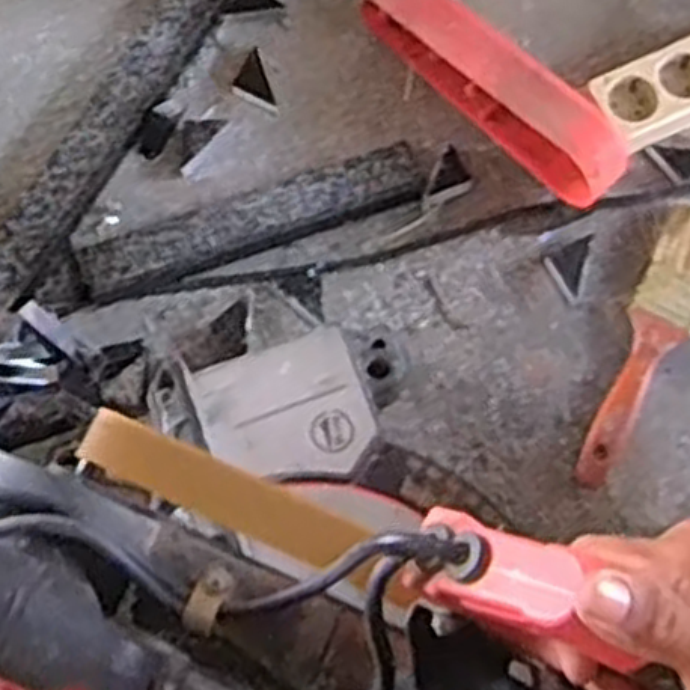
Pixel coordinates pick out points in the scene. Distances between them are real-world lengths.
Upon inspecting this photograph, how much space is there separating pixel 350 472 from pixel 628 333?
23.1 centimetres

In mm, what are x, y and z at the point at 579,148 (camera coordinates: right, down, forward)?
(164, -138, 755)

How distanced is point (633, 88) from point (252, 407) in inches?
14.59

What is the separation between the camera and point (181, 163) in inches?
32.62

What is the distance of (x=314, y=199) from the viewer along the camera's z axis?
2.646ft

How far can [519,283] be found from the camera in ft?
2.637

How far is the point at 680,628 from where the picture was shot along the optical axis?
1.234ft

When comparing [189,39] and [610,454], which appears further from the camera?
[189,39]

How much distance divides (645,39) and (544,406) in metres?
0.309

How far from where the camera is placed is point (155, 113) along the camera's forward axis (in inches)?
32.71

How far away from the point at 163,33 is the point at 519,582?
1.901 ft

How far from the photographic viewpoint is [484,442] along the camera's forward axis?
0.776m

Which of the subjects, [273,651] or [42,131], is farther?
[42,131]

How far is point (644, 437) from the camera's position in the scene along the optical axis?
0.767 m

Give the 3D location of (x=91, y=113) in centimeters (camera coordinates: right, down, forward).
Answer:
(-19.2, -17.6, 82.1)

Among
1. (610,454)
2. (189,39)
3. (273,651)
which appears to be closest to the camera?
(273,651)

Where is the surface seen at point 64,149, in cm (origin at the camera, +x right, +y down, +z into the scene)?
(-21.0, -14.7, 81.2)

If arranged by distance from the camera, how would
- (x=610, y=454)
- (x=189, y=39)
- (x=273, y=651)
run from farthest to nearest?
(x=189, y=39), (x=610, y=454), (x=273, y=651)

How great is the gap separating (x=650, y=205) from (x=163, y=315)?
1.191 feet

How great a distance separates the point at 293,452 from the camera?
0.706 m

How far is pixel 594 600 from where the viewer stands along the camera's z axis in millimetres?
372

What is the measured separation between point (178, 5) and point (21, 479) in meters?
0.480
